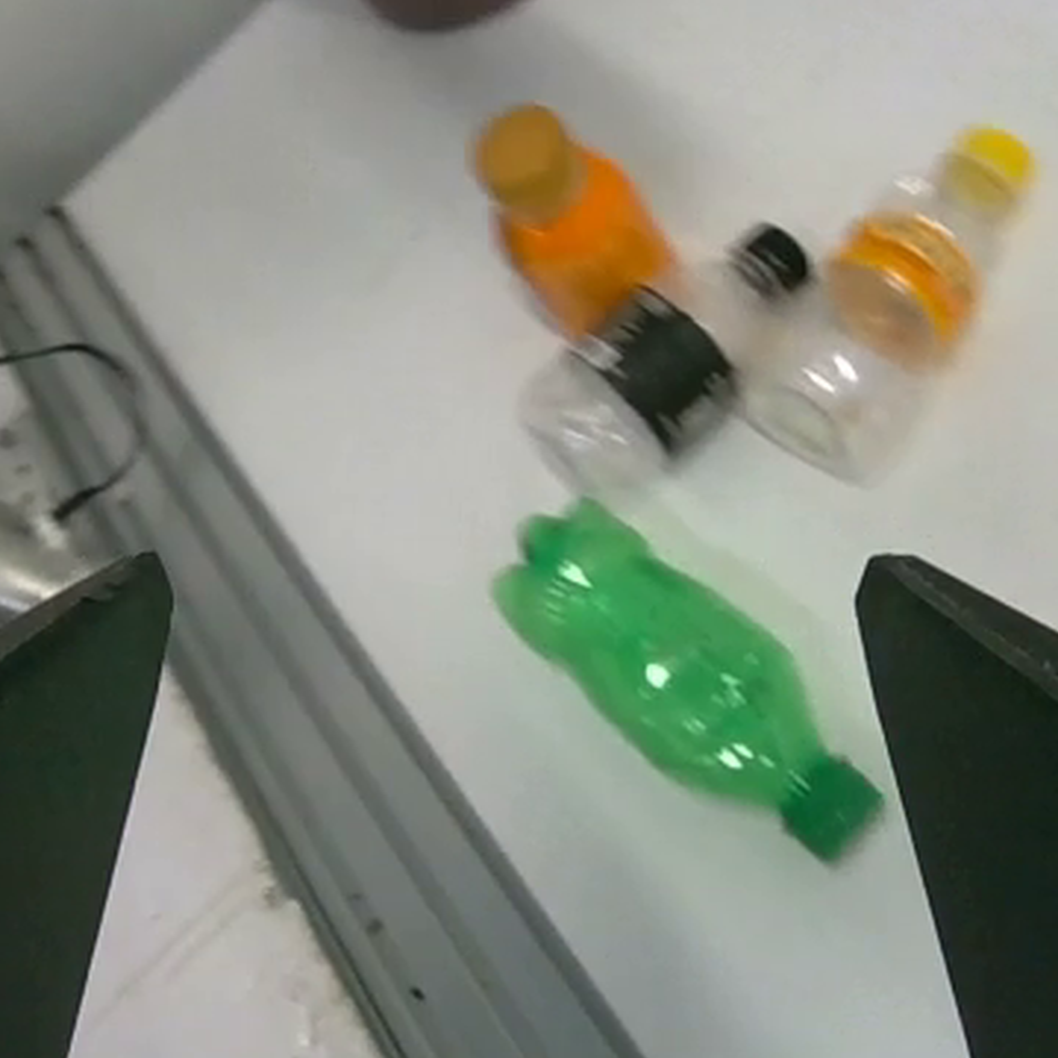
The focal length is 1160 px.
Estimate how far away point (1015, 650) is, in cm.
10.6
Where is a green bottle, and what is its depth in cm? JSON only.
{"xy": [674, 674], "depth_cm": 39.4}
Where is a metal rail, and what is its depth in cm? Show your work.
Pixel: (307, 721)
Edges: (208, 739), (357, 639)
Size in the image = √((357 − 208)² + (739 − 639)²) = 179 px
True size ≈ 8.5 cm
Distance from the camera = focal length × true size / size in the image = 1160 × 8.5 / 179 = 55.1 cm
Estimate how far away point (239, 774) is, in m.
0.51
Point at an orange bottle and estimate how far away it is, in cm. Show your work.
Pixel: (571, 233)
Edges: (503, 255), (620, 171)
Size in the image = √((620 − 503)² + (255 − 171)²) = 144 px
True size ≈ 5.8 cm
Distance from the camera = focal length × true size / size in the image = 1160 × 5.8 / 144 = 46.7 cm
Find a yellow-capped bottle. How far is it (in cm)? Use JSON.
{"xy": [894, 289], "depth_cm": 42.1}
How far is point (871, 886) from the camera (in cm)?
38.6
